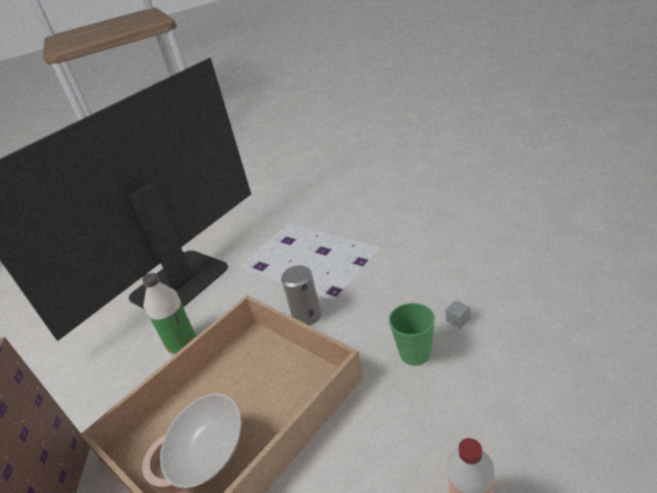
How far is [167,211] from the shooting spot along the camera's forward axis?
1186 millimetres

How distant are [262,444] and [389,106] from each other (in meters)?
1.450

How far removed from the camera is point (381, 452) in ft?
2.688

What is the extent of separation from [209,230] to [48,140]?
57.3 cm

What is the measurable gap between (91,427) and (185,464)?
0.182 metres

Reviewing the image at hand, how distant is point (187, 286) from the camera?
1.243 metres

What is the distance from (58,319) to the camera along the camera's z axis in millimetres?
1028

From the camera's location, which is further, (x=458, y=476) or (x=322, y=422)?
(x=322, y=422)

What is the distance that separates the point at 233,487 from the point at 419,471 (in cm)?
28.4

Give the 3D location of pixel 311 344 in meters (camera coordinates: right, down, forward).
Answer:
(-0.033, 0.193, 0.990)

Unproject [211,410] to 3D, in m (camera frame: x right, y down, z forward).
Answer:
(-0.202, 0.283, 0.867)

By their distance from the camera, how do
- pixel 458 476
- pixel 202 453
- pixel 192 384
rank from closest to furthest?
pixel 458 476, pixel 202 453, pixel 192 384

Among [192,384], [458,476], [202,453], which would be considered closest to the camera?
[458,476]

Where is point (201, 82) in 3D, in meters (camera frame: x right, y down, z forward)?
(-0.298, -0.384, 1.177)

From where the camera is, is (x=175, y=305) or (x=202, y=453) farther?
(x=175, y=305)

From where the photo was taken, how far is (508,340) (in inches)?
37.73

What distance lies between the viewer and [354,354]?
2.933 ft

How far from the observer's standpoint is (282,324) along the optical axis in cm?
102.3

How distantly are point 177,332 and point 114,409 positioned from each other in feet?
0.629

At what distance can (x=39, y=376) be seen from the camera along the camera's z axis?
3.571 ft

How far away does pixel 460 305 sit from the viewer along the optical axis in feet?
3.291

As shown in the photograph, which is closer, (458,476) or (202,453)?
(458,476)

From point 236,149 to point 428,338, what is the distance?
72.3 centimetres
